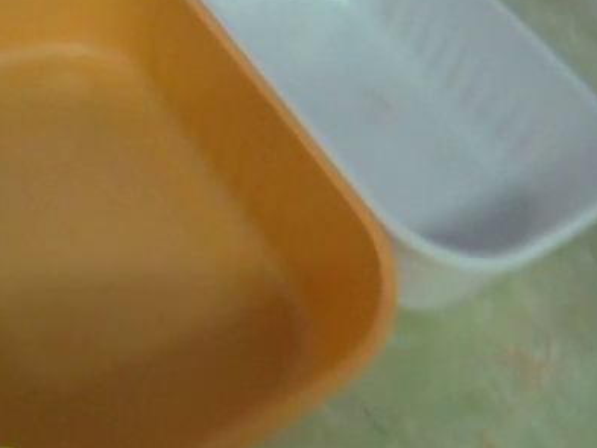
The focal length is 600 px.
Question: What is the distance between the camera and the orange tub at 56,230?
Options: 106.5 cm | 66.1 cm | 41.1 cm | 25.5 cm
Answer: 25.5 cm

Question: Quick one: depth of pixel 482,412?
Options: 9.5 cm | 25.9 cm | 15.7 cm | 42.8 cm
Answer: 25.9 cm

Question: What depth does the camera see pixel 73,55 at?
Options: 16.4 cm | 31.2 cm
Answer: 31.2 cm

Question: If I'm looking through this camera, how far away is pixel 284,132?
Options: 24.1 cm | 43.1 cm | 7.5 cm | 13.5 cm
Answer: 24.1 cm

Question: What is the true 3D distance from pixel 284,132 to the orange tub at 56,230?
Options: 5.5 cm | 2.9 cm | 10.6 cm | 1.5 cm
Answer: 10.6 cm

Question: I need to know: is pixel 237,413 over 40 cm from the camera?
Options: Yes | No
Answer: No

